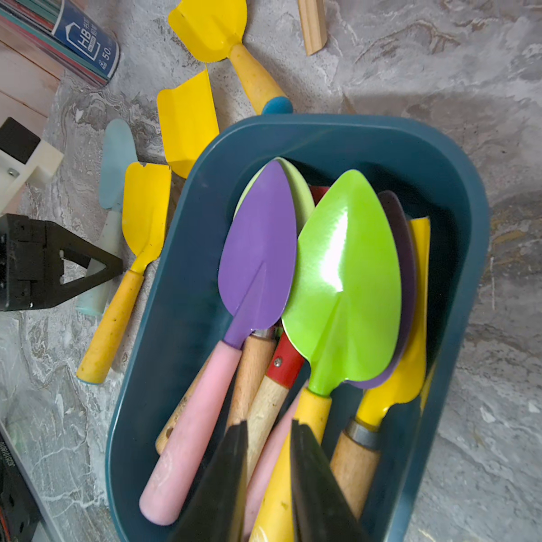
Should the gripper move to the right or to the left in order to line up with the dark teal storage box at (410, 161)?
right

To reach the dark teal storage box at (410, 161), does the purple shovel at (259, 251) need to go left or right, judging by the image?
right

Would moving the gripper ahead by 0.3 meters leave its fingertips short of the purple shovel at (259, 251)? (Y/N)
N.

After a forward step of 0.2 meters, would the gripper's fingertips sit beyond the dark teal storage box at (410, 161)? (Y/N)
Y.

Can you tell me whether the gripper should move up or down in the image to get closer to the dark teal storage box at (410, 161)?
up

